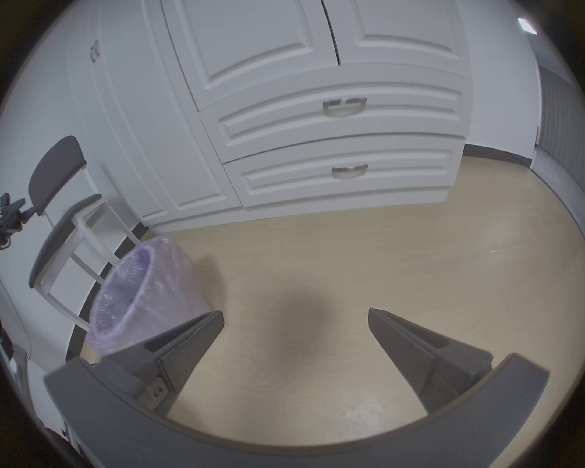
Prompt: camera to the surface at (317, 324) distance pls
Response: approximately 12.6in

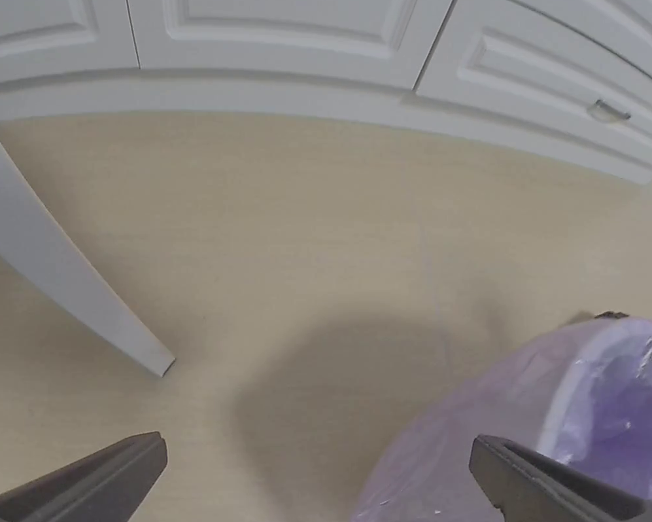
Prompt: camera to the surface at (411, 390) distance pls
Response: approximately 14.3in

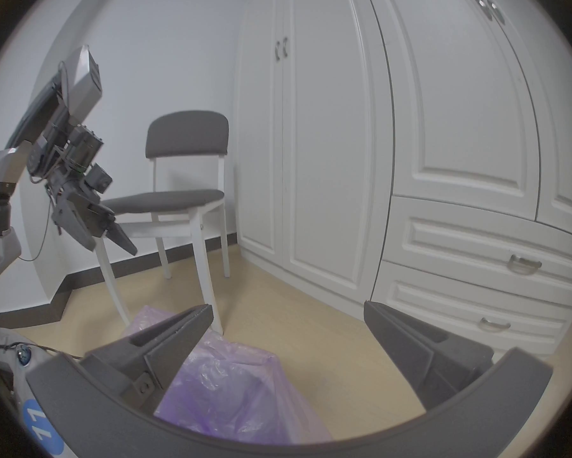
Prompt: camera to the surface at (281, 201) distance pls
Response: approximately 26.4in

